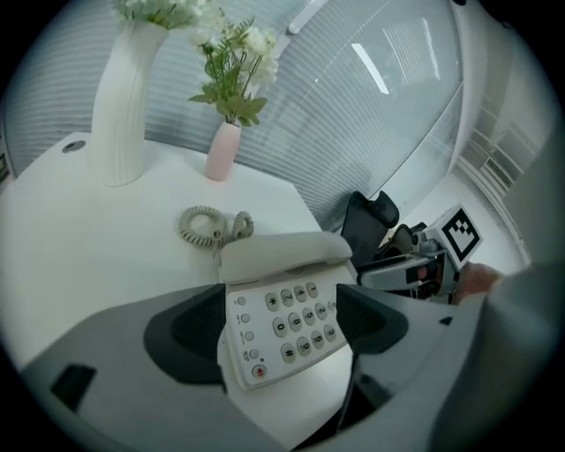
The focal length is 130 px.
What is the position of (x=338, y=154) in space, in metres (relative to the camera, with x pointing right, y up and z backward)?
(0.257, 0.326, -0.555)

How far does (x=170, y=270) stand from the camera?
0.13m

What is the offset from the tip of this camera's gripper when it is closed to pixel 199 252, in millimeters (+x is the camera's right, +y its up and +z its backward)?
(-122, 16, -51)

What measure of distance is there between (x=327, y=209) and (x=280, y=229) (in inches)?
26.38

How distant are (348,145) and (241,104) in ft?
1.75

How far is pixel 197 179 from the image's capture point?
0.784 ft

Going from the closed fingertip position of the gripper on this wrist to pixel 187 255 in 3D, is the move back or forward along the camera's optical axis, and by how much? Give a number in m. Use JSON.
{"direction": "forward", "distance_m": 0.040}

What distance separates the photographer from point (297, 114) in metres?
0.37

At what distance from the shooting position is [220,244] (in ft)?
0.57

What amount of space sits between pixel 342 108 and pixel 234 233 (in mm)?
568

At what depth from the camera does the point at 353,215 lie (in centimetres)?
78.4

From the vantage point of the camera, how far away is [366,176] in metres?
0.74

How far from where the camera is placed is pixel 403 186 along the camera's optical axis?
3.439 feet

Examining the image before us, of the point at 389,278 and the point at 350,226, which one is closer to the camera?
the point at 389,278

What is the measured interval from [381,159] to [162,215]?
1013mm

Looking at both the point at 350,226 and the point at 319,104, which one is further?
the point at 350,226

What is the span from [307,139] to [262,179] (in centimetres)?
25.0

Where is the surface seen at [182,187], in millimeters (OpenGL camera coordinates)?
(-187, 68, -207)

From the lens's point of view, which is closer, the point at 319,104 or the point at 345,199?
the point at 319,104

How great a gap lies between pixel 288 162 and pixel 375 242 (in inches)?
34.64

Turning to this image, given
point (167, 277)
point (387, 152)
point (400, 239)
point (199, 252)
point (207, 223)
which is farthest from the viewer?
point (400, 239)

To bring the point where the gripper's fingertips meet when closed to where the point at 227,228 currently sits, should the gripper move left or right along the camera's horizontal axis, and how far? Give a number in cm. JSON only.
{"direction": "left", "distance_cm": 10.1}

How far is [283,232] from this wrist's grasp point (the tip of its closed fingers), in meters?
0.18

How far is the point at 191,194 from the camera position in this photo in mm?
210

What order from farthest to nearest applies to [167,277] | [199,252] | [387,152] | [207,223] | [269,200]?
[387,152]
[269,200]
[207,223]
[199,252]
[167,277]

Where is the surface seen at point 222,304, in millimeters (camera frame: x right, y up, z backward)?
(-37, -48, -69)

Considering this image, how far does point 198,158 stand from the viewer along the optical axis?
280mm
